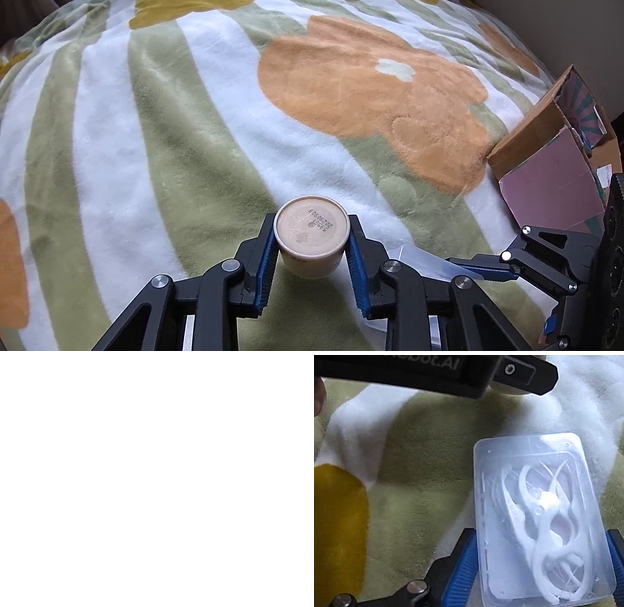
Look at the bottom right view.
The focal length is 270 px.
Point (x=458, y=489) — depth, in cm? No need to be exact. The distance from the camera to point (x=458, y=489) is 15 centimeters.
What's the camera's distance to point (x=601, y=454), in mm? Along the camera's viewing axis, point (x=601, y=454) is 130 millimeters out.
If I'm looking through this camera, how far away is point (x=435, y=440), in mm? Along the camera's viewing axis, point (x=435, y=440) is 163 millimeters out.
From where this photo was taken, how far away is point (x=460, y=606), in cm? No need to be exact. Point (x=460, y=606) lies at roughly 9 centimeters from the camera.
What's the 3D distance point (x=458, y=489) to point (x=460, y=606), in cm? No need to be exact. The distance separating point (x=458, y=489) and point (x=460, y=606) is roughly 7 centimeters.
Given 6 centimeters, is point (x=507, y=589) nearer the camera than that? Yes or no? no
